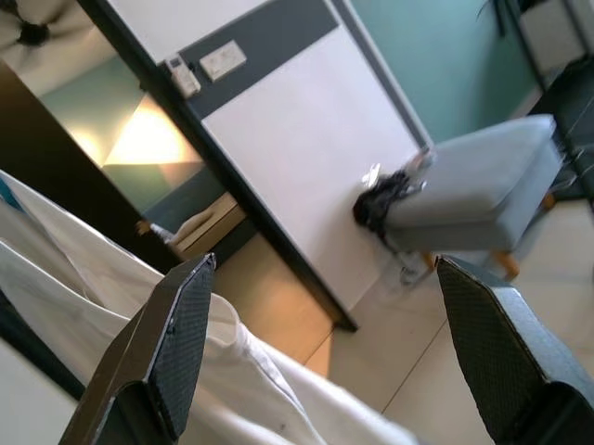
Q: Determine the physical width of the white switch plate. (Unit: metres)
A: about 0.08 metres
